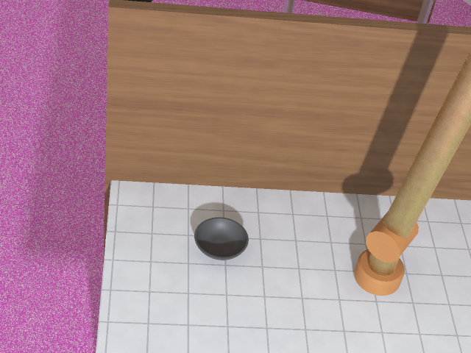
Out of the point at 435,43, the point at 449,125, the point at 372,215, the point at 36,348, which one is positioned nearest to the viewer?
the point at 449,125

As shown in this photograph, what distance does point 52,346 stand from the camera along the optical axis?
7.580 feet

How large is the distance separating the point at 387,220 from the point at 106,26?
7.225ft

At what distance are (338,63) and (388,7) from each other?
122.5cm

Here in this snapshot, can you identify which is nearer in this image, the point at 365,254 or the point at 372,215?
the point at 365,254

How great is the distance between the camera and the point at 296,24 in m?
1.315

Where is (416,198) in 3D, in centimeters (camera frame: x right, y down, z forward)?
(25.7, 3.1, 127.1)

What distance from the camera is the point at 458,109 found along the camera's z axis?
1.144 meters

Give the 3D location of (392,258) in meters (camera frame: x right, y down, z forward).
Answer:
(0.238, 0.124, 1.349)

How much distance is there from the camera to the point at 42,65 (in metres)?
3.117

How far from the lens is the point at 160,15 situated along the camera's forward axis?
1294 mm

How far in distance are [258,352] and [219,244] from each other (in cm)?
21.0

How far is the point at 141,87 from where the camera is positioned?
1.389 meters

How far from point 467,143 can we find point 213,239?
45.7 cm

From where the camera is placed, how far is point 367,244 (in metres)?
1.365

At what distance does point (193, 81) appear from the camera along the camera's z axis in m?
1.383

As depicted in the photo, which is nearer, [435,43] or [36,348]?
[435,43]
